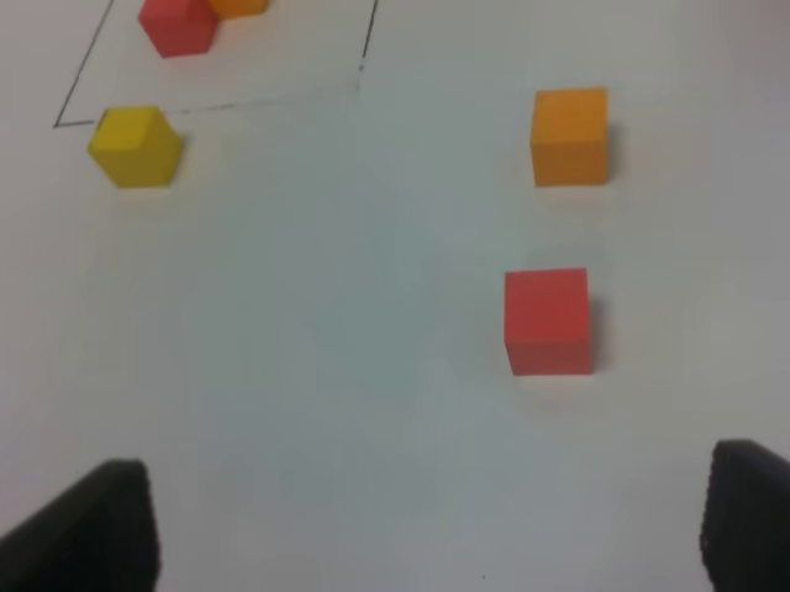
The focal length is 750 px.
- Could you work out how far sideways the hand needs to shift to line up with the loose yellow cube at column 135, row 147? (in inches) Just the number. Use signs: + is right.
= -6.3
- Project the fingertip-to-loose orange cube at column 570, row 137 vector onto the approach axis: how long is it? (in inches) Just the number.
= 12.3
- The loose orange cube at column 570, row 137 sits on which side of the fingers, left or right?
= right
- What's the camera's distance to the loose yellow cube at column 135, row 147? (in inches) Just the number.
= 19.4
